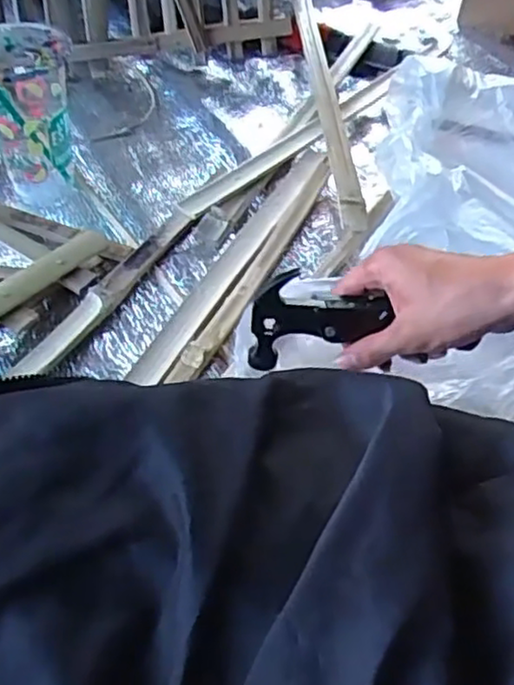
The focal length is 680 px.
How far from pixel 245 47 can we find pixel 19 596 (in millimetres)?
771

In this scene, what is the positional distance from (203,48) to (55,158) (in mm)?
305

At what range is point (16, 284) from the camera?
1.744 ft

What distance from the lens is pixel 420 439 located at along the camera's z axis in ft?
0.911

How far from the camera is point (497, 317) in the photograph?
0.419 meters

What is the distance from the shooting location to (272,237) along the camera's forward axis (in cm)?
63.8

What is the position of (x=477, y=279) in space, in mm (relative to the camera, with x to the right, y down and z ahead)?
(136, -39, 423)

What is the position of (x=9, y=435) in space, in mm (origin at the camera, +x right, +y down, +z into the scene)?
(-101, 38, 277)

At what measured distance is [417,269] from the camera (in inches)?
17.34

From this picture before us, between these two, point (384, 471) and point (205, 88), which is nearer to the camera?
point (384, 471)

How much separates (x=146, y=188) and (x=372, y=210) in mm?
228

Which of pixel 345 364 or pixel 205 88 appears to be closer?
pixel 345 364

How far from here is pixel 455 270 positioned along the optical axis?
0.434 meters

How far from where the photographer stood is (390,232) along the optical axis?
605 mm

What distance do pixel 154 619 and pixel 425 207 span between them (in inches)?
17.85

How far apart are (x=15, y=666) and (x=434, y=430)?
0.177m

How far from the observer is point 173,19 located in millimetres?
823

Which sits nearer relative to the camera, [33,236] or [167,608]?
[167,608]

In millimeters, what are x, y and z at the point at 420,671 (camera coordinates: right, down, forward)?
(55, 110, 235)

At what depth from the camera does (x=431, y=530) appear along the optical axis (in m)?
0.253

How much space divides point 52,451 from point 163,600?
0.073m

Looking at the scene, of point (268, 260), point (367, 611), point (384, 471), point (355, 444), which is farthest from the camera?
point (268, 260)

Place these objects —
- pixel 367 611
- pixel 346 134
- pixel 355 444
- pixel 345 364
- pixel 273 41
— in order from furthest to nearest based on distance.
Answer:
pixel 273 41
pixel 346 134
pixel 345 364
pixel 355 444
pixel 367 611
